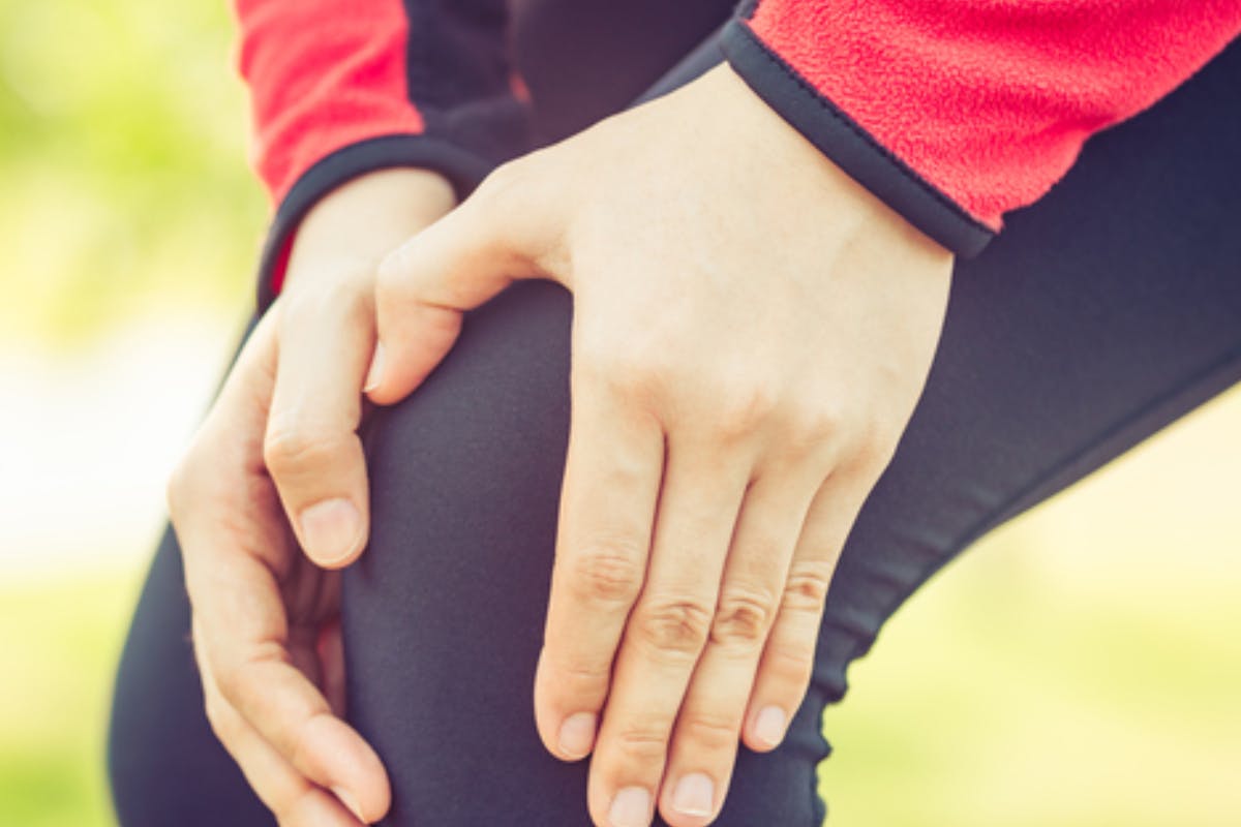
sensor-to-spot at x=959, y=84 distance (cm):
41.5
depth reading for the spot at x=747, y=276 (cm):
41.5
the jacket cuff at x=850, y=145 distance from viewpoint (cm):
41.5
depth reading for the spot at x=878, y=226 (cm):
42.3
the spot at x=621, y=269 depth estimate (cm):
41.7
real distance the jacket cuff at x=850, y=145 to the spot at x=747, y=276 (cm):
4.0
